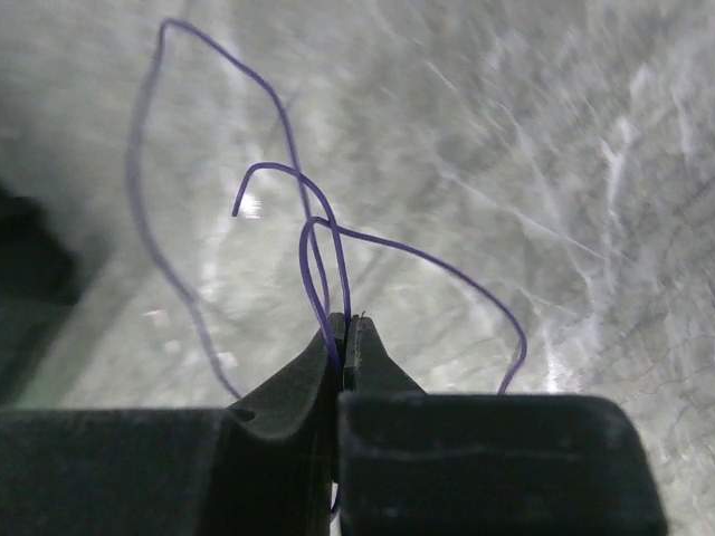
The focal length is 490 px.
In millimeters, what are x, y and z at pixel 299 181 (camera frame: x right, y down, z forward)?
(-23, -34, 193)

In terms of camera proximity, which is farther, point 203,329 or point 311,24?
point 203,329

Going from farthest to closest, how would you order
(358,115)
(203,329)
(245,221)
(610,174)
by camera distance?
(203,329) → (245,221) → (358,115) → (610,174)

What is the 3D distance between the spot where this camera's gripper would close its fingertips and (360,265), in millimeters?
49

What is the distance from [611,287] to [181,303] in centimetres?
18.3

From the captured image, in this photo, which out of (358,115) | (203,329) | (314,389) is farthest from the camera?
(203,329)

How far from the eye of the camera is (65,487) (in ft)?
0.10

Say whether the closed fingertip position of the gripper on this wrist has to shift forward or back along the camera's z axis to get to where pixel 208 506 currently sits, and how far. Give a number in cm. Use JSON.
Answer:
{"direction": "back", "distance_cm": 11.7}

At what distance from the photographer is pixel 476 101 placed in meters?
0.16

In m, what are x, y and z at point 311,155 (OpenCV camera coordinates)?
(-0.018, -0.044, 0.189)

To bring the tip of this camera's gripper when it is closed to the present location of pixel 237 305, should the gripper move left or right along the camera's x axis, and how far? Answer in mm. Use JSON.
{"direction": "left", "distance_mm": 52}

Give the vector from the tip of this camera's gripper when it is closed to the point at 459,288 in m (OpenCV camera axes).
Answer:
(0.040, -0.010, 0.034)

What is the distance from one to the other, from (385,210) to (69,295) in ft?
0.49

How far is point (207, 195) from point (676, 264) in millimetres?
180

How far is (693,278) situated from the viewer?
0.511 feet

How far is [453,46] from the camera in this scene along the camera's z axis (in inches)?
6.35

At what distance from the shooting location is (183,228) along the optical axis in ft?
0.72

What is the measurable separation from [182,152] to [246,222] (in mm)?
41

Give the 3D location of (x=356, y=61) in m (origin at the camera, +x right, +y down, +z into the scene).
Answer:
(0.000, -0.074, 0.173)

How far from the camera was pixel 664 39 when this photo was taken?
0.463 feet

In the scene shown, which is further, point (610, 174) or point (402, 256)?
point (402, 256)

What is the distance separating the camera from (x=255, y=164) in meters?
0.20

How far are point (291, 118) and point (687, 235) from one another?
0.14 metres

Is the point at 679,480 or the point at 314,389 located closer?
the point at 314,389

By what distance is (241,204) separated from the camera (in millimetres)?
205

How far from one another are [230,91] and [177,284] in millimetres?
92

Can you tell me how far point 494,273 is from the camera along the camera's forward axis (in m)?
0.18
